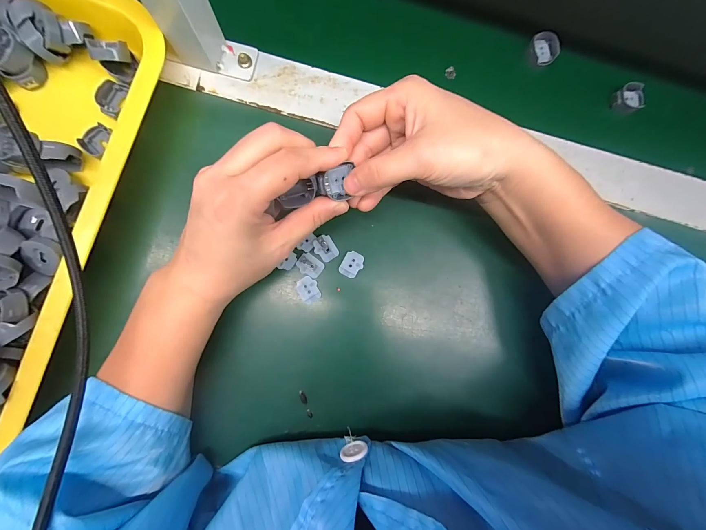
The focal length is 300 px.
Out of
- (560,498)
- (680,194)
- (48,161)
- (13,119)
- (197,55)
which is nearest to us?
(13,119)

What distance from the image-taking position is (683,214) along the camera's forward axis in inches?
11.57

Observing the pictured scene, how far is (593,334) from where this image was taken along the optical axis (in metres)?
0.20

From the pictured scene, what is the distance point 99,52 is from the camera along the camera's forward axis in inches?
8.53

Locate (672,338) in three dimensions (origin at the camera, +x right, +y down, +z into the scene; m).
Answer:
(0.209, 0.048, 0.194)

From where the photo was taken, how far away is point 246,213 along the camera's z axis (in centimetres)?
16.2

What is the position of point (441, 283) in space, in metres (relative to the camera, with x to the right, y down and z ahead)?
(0.077, 0.017, 0.261)

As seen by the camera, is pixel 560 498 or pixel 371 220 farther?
pixel 371 220

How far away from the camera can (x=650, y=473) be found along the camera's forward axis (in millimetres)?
164

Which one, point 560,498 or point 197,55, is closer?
point 560,498

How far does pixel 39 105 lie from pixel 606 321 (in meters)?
0.46

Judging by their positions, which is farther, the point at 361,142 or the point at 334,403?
the point at 334,403

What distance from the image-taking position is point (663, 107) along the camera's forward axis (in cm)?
48.3

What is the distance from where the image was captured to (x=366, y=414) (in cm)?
24.6

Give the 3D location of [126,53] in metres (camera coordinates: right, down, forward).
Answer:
(-0.175, -0.164, 0.230)

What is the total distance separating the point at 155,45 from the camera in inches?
8.69

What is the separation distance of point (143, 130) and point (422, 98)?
226 millimetres

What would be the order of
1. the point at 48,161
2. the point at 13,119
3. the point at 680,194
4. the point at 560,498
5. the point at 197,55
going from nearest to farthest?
1. the point at 13,119
2. the point at 560,498
3. the point at 48,161
4. the point at 197,55
5. the point at 680,194

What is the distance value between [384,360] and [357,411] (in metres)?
0.05

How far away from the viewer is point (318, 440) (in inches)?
8.79

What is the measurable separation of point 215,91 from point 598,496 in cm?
39.7

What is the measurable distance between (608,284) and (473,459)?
143 mm

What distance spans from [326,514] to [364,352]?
111 mm
